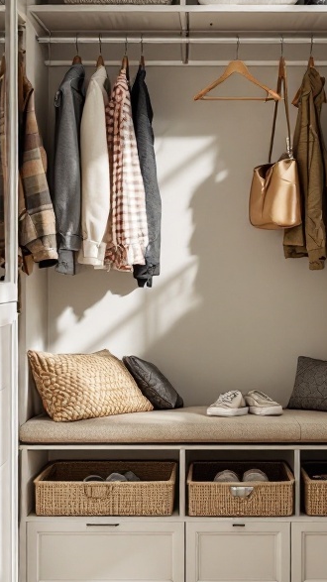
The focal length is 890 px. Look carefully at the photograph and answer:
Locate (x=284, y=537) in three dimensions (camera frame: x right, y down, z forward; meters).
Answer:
(0.45, 0.92, 3.27)

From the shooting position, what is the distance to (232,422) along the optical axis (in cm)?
334

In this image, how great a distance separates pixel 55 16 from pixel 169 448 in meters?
1.77

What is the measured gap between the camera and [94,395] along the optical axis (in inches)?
136

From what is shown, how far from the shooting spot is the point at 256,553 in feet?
10.7

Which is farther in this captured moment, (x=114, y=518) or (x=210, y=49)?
(x=210, y=49)

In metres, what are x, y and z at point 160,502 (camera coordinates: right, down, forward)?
(-0.01, 0.79, 3.29)

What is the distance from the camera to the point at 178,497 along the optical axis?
11.4ft

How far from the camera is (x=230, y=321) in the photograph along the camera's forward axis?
12.9 ft

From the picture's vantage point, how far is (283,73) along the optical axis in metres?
3.76

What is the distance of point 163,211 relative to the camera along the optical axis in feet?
12.9

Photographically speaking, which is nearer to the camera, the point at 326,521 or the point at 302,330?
the point at 326,521

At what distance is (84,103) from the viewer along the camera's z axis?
12.0 ft

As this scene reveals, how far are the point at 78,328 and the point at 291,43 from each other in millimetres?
1547

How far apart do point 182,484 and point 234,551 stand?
0.32 m

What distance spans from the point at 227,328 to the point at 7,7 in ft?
5.43

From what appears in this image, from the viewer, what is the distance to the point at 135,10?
11.5 feet

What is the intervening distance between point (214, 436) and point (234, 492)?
0.22m

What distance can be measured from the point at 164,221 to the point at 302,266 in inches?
25.2

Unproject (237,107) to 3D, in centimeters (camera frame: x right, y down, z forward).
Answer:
(33, -81, 393)

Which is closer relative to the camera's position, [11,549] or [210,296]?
[11,549]
